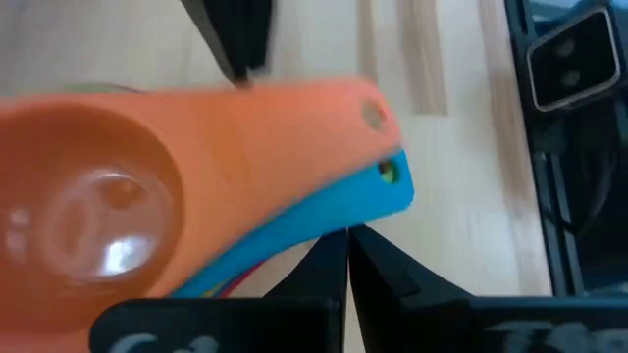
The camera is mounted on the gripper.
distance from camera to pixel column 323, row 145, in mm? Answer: ~98 millimetres
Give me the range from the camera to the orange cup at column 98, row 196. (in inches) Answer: ~3.8 inches
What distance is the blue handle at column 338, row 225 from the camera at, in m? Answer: ~0.100 metres
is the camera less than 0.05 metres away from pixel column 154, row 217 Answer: no
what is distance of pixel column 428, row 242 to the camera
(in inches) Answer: ~6.7 inches
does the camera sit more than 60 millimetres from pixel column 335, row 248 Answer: yes
